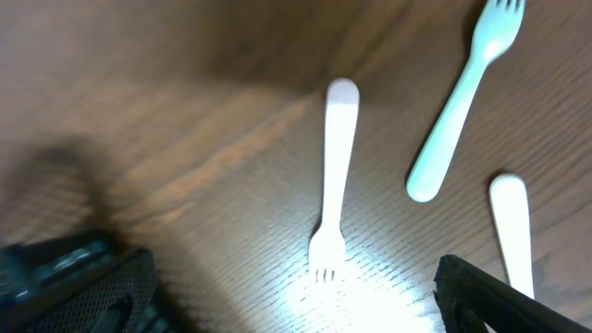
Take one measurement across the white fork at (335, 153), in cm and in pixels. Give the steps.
Actual size: about 14.9 cm
Edges: (324, 280), (342, 78)
Size in pixels = sqrt((342 - 324)^2 + (280 - 78)^2) = 203 px
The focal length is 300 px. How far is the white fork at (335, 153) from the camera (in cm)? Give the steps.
Distance from the camera = focal length * actual size / size in pixels = 300 * 14.9 / 203 = 22.0 cm
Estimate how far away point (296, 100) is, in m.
0.216
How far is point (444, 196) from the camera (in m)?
0.214
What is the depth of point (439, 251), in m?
0.218
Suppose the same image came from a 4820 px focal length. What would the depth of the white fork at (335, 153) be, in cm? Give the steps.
Distance from the camera = focal length * actual size / size in pixels = 4820 * 14.9 / 203 = 353.8 cm
